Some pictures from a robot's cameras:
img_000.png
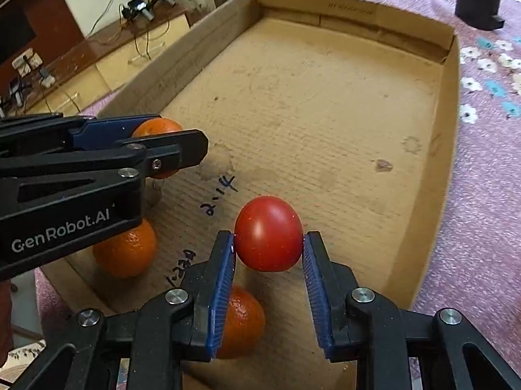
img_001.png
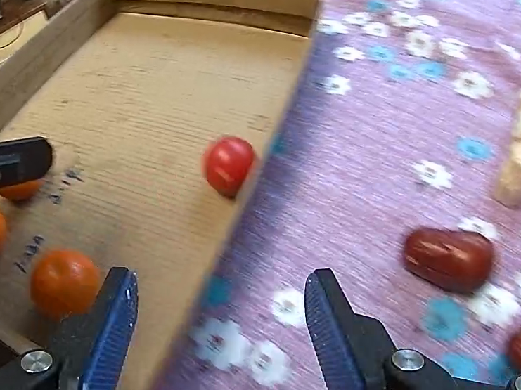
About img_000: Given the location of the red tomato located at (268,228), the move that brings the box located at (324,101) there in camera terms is 41 millimetres left, 69 millimetres down and 93 millimetres back.
